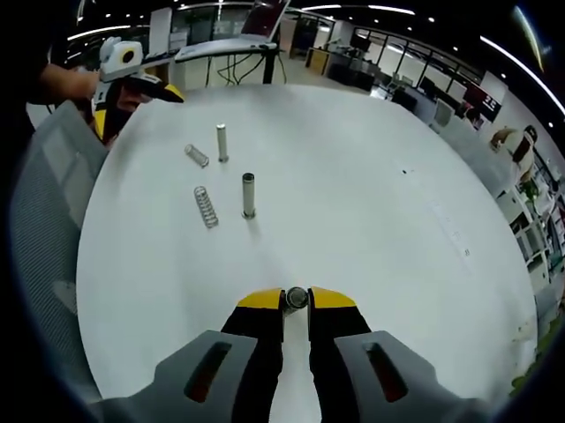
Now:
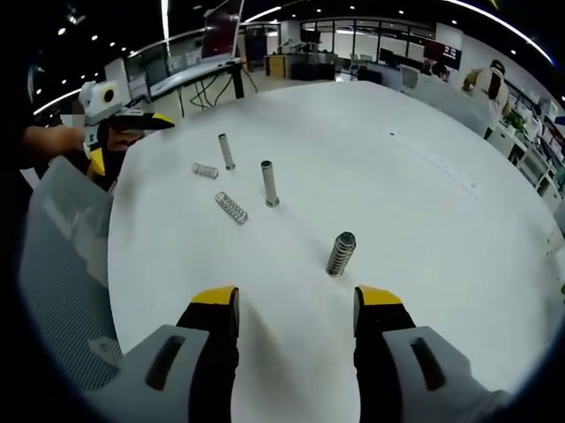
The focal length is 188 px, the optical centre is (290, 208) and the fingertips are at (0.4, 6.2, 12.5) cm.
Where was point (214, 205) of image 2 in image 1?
[191, 198]
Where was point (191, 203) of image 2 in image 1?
[171, 187]
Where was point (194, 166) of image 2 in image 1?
[188, 148]
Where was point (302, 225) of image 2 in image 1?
[269, 248]
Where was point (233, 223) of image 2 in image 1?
[202, 223]
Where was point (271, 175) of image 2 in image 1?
[252, 189]
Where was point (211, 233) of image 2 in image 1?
[179, 227]
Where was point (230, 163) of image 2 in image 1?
[224, 156]
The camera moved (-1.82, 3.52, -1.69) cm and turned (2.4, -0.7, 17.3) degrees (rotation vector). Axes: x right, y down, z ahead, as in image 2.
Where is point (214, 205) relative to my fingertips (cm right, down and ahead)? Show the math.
Same point in image 1: (191, 198)
Lens distortion: small
Without the rotation = (191, 198) rotated by (-2.4, 0.7, -17.3) degrees = (196, 235)
Disparity in y = 235 - 205 = 30 px
Pixels from centre = 235 - 208 = 27 px
Depth = (focal length × move down - pixels from centre × move ahead) / disparity = (188 × 3.52 - 27 × (-1.69)) / 30 = (661.76 - (-45.63)) / 30 = 707.39 / 30 = 23.6 cm
Right of the camera ≈ -10.2 cm
Down from the camera ≈ -0.4 cm
Offset = (right, down, depth) - fingertips = (-10.2, -0.4, 23.6) - (0.4, 6.2, 12.5) = (-10.6, -6.6, 11.1) cm
Would the fingertips close on that exact spot? no
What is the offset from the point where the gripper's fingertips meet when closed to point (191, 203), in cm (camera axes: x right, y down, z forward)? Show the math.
Same point in image 1: (171, 187)
Lens distortion: too large to triangulate
Estimated depth ≈ 23.3 cm
Right of the camera ≈ -13.7 cm
Down from the camera ≈ -0.8 cm
Offset = (right, down, depth) - fingertips = (-13.7, -0.8, 23.3) - (0.4, 6.2, 12.5) = (-14.1, -7.0, 10.8) cm
Would the fingertips close on that exact spot? no
